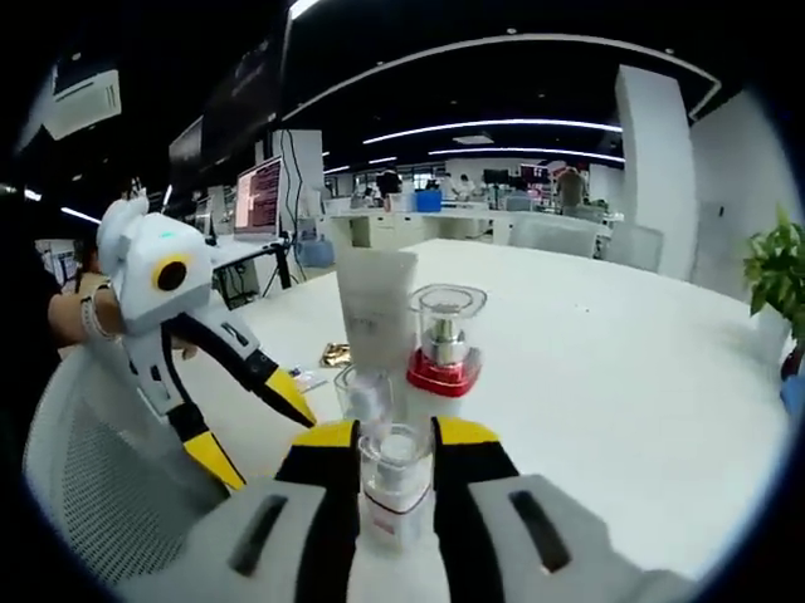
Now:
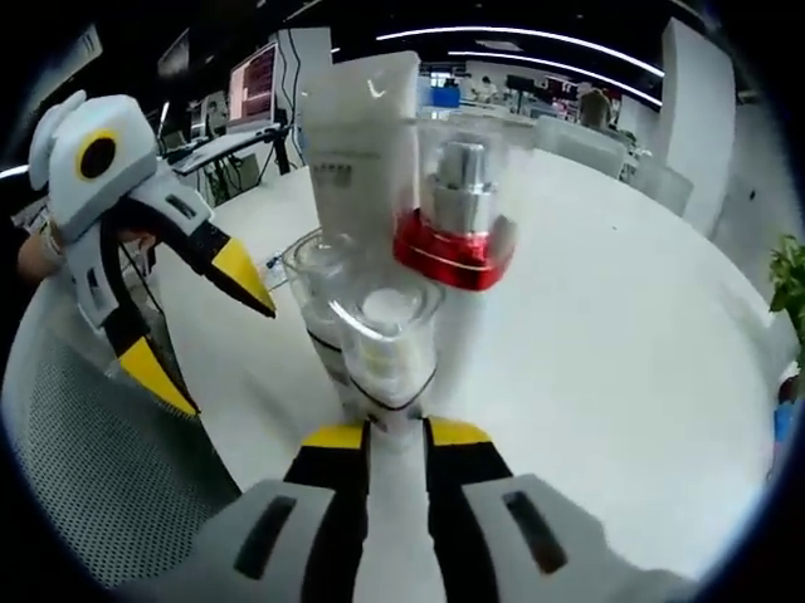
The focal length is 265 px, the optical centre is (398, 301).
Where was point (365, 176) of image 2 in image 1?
[385, 328]
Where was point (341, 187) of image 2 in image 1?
[369, 335]
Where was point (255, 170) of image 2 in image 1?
[254, 275]
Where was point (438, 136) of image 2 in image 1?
[429, 309]
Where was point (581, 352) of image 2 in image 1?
[558, 424]
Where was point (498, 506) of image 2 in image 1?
on the gripper
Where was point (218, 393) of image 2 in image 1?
[252, 478]
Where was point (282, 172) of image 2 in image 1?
[284, 285]
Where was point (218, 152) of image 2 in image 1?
[230, 260]
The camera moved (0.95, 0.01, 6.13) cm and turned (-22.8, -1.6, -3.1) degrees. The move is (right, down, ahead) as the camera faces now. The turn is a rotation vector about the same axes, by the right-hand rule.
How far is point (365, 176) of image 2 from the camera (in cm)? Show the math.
In image 1: (385, 328)
Lens distortion: too large to triangulate
Depth by eye ≈ 8.7 cm
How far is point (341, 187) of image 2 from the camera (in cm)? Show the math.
In image 1: (369, 335)
Lens distortion: too large to triangulate
Depth by eye ≈ 9.6 cm
